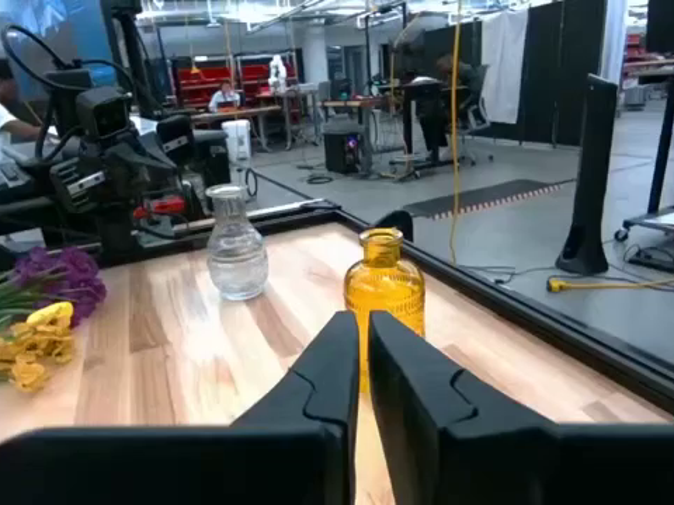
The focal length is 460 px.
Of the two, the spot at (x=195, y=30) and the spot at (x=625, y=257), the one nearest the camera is the spot at (x=625, y=257).
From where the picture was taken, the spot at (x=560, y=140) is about 541 centimetres away.
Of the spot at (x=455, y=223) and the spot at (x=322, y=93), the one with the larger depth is the spot at (x=322, y=93).
